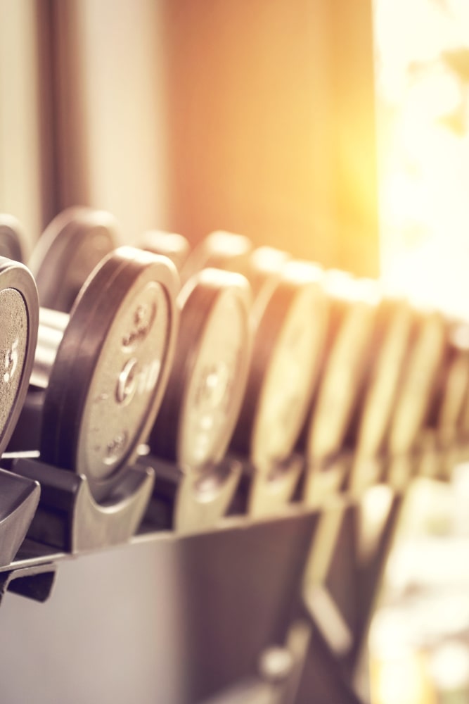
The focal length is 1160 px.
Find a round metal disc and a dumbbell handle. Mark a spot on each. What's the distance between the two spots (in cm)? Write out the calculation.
Round metal disc: at (112, 367), depth ~ 69.8 cm
Dumbbell handle: at (47, 345), depth ~ 73.5 cm
Gap in the image plane ~ 4.7 cm
Depth gap = 73.5 - 69.8 = 3.7 cm
Distance = sqrt(gap in the image plane**2 + depth gap**2) = sqrt(4.7**2 + 3.7**2) = 6.0 cm
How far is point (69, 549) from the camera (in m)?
0.697
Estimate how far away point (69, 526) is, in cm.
69.1
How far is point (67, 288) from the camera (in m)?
0.969
